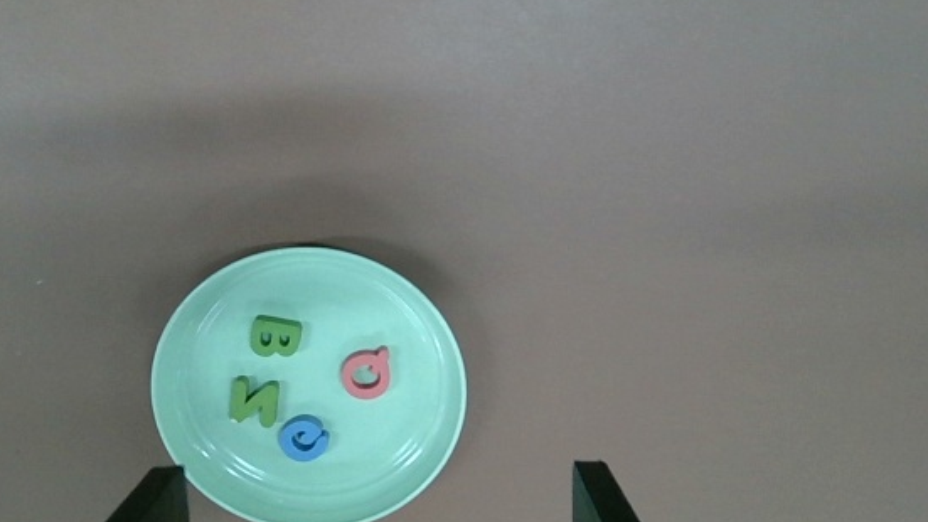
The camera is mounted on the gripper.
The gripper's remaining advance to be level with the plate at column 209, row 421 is twenty-six centimetres.
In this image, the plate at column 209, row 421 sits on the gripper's left.
